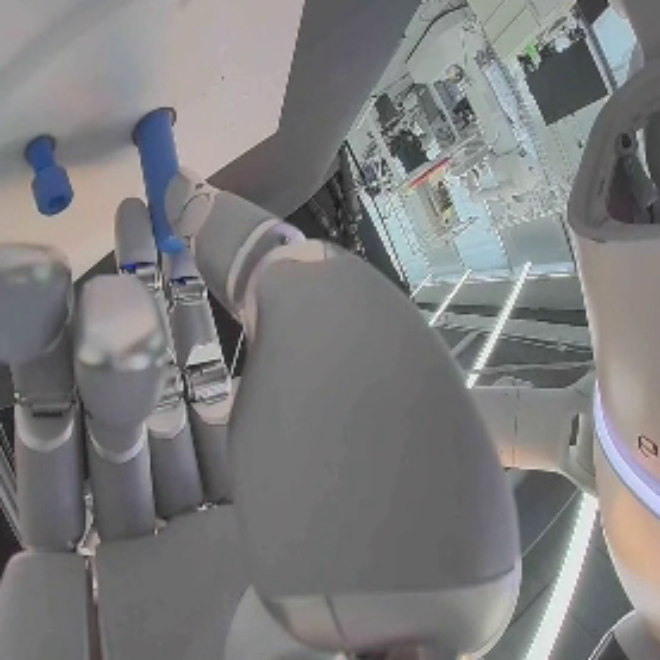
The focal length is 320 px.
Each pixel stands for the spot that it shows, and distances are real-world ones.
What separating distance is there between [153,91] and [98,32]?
0.040 m

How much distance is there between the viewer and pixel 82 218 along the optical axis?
12.7 cm

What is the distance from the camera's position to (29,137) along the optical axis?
0.213 feet

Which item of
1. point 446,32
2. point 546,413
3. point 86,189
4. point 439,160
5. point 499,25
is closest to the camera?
point 86,189

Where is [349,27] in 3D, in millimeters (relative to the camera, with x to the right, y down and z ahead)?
(19, -145, 163)

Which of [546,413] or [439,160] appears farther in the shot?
[439,160]

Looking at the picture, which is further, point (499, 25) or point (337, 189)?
point (499, 25)

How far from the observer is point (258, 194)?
0.346 meters

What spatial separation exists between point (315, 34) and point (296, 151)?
0.539 feet

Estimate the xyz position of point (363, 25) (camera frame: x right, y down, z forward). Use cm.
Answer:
(2.9, -15.4, 17.2)

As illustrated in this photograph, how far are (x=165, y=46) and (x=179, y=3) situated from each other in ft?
0.050

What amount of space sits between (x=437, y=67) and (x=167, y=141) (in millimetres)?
2783

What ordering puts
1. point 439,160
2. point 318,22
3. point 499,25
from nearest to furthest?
point 318,22 < point 499,25 < point 439,160

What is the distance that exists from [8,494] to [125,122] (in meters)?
0.954

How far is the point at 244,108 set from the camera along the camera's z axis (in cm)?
16.5

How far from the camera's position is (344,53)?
0.191 meters

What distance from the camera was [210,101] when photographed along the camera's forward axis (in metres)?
0.135

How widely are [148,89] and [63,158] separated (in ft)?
0.131

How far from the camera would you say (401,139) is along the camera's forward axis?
3018 millimetres

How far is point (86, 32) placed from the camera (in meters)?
0.056

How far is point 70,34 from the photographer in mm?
52

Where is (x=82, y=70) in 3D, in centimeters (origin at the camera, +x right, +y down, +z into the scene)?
(-7.1, -6.4, 6.4)

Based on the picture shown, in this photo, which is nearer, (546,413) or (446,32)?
(546,413)
